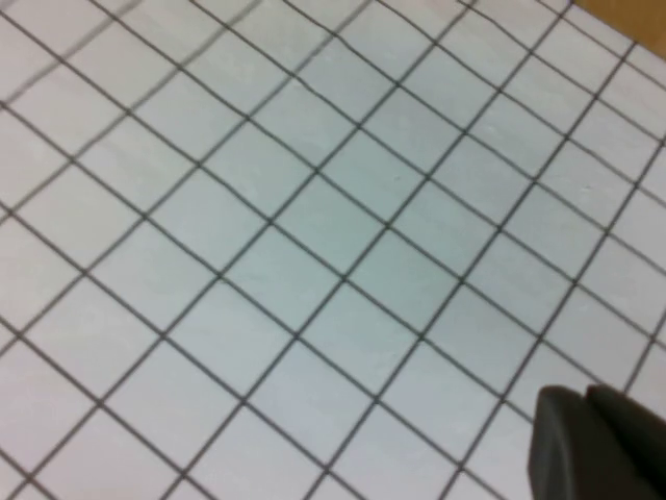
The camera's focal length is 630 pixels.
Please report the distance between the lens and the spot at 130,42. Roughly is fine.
The depth of the spot at 130,42 is 36 cm.
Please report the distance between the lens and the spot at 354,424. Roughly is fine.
The depth of the spot at 354,424 is 30 cm.
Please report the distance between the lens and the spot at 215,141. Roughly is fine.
The depth of the spot at 215,141 is 34 cm.
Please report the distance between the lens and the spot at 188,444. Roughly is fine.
The depth of the spot at 188,444 is 28 cm.
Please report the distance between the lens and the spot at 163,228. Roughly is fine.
The depth of the spot at 163,228 is 32 cm.
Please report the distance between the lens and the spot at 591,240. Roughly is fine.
The depth of the spot at 591,240 is 35 cm.
